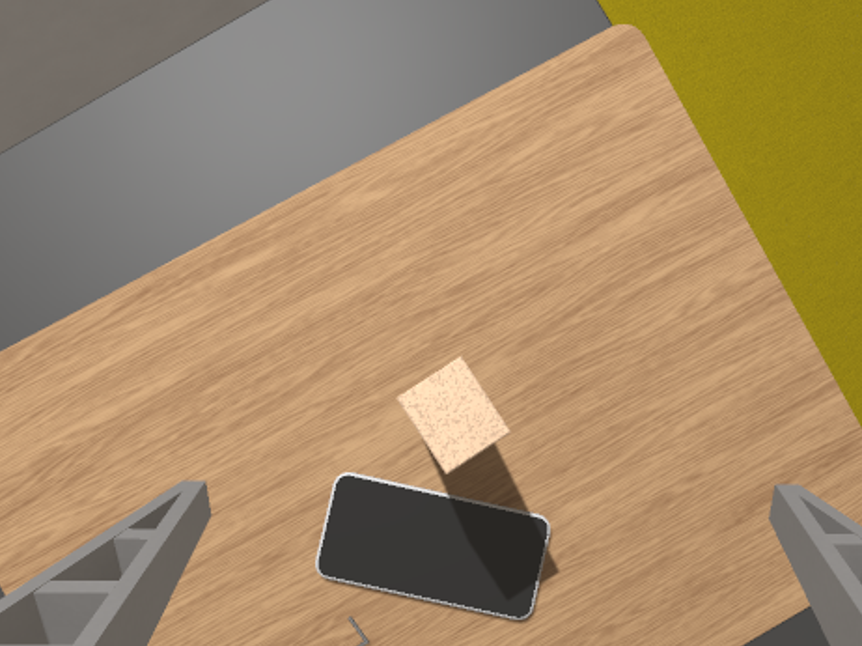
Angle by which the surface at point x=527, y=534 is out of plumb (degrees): 90 deg
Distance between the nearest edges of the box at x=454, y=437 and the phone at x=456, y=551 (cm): 2 centimeters
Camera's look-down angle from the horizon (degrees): 83 deg
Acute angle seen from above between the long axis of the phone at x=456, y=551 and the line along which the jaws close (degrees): 12 deg
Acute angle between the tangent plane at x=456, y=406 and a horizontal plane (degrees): 0 deg
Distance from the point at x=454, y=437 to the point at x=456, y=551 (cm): 19 centimeters
